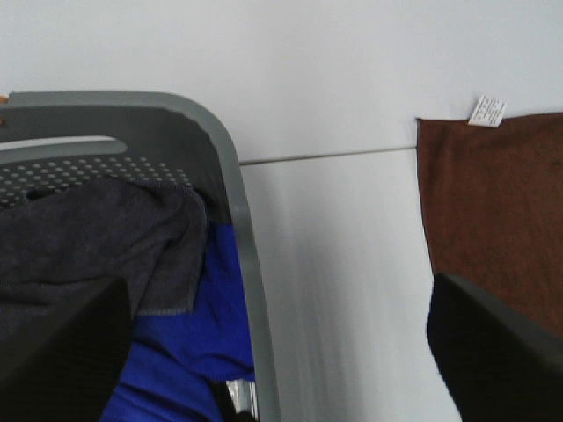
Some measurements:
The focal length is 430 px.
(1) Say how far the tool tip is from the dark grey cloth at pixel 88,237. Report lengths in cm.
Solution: 25.4 cm.
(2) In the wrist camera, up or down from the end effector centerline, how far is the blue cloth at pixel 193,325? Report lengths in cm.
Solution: Down by 13.7 cm.
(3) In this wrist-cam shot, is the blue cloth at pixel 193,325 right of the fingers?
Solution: No.
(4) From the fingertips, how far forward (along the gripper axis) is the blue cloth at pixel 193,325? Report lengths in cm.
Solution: 16.8 cm.
